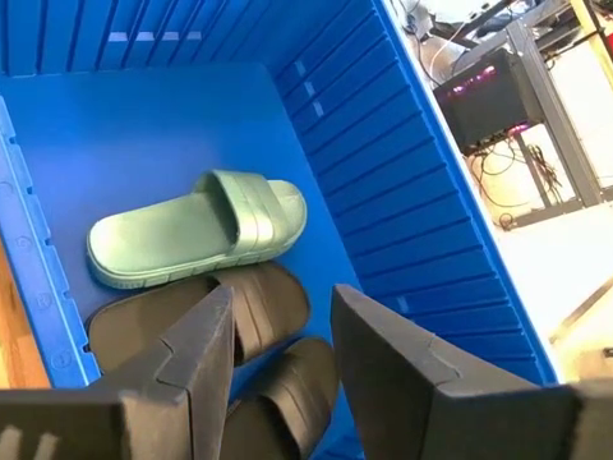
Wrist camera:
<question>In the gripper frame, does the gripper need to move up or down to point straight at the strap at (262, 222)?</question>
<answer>down</answer>
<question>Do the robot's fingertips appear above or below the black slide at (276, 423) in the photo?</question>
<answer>above</answer>
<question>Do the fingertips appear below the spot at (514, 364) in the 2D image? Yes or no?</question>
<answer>no</answer>
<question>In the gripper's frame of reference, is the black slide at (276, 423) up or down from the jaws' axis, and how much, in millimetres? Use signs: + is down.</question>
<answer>293</answer>
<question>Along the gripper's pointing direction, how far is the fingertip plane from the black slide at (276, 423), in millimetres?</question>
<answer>247</answer>
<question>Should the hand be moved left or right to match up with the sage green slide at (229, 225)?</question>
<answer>left</answer>
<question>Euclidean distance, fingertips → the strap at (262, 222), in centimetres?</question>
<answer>32.9</answer>
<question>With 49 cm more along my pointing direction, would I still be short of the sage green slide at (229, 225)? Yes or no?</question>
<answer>no</answer>
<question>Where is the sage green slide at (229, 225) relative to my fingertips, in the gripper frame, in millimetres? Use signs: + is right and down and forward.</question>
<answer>[-33, 100, 338]</answer>
